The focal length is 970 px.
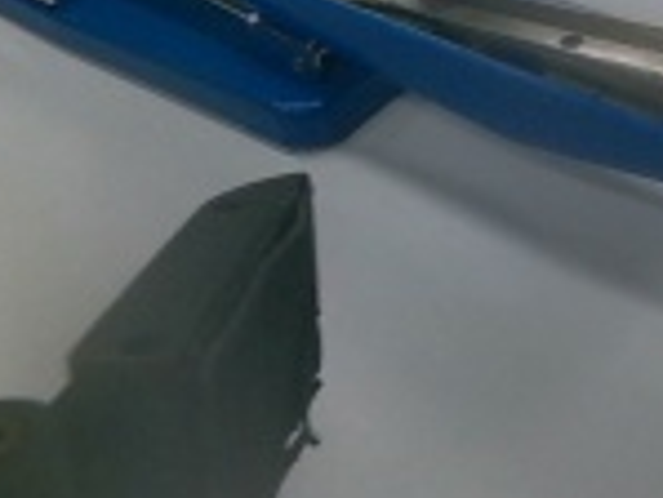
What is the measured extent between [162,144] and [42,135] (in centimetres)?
2.9

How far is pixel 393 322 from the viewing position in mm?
175

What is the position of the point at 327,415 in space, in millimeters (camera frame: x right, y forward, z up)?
(0, 165, -27)

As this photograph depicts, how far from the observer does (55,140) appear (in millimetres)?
229

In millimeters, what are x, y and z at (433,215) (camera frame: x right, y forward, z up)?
(21, 191, 7)

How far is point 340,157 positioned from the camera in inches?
8.17

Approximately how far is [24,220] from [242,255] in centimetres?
13.8

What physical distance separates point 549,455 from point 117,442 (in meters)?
0.094

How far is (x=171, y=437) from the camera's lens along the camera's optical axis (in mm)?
72

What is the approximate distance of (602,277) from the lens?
0.561 ft

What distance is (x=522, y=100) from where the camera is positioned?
0.167m

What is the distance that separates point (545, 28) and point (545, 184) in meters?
0.034

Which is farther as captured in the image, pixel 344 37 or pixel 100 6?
pixel 100 6

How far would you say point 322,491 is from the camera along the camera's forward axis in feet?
0.509

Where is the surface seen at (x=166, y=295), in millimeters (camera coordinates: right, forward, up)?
(-12, 80, -3)

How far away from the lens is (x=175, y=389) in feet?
0.234

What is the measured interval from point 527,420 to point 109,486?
0.095 m

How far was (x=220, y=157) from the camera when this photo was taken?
0.704 feet

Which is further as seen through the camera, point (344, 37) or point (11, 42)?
point (11, 42)

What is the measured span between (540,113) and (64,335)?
9.5 centimetres
